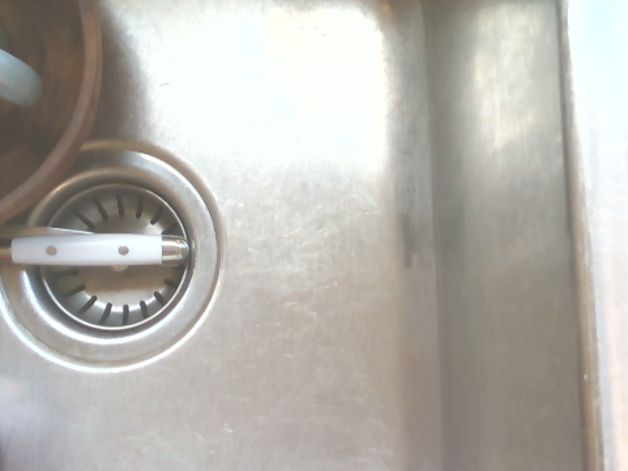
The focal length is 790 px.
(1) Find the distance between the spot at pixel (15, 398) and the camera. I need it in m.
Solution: The z-distance from the camera to the spot at pixel (15, 398) is 0.400 metres.
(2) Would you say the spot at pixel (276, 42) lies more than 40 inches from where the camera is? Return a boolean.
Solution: False
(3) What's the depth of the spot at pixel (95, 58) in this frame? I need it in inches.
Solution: The spot at pixel (95, 58) has a depth from the camera of 14.4 inches.
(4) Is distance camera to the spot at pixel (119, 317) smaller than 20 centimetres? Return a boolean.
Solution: False
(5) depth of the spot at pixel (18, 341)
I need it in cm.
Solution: The z-distance from the camera to the spot at pixel (18, 341) is 40.2 centimetres.
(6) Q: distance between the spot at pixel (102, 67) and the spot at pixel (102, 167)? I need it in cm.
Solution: From the spot at pixel (102, 67) to the spot at pixel (102, 167) it is 5.3 centimetres.
